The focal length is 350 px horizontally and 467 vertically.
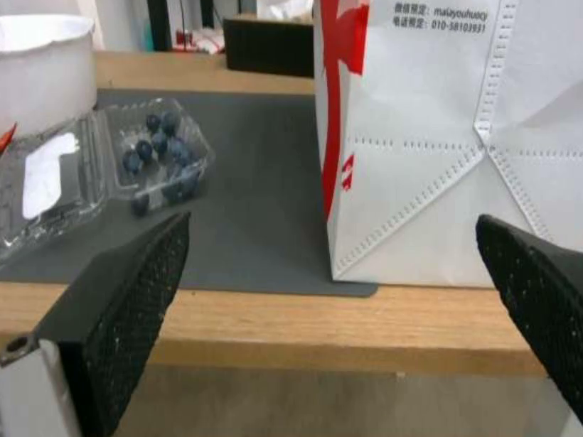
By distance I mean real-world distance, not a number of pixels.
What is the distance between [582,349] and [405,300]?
0.587 ft

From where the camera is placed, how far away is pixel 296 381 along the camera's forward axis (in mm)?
1159

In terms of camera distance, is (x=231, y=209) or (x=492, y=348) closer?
(x=492, y=348)

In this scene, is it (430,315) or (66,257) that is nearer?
(430,315)

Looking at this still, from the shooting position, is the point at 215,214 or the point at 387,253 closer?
the point at 387,253

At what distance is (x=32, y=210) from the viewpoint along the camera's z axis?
12.46 inches

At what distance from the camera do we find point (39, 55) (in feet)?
1.42

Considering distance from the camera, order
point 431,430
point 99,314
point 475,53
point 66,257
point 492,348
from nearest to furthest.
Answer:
1. point 99,314
2. point 475,53
3. point 492,348
4. point 66,257
5. point 431,430

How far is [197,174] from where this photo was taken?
0.36m

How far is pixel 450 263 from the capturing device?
9.56 inches

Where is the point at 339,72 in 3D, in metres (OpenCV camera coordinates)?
(0.031, -0.071, 0.222)

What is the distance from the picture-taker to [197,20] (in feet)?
4.35

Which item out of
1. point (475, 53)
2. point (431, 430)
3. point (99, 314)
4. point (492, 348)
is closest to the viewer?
point (99, 314)

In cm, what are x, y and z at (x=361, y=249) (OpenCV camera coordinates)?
(4.9, 1.7, 24.3)

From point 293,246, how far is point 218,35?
1.20m

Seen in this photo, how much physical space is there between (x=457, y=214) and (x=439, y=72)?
74mm

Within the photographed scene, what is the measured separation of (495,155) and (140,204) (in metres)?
0.30

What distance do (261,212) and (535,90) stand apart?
235mm

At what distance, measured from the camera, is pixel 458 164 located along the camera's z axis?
8.32 inches

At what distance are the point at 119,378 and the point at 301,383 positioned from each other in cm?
114.7

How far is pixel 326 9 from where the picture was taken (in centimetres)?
25.5

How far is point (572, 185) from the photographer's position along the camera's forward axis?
0.692ft

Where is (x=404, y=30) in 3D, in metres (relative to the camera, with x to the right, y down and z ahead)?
(0.061, -0.077, 0.184)
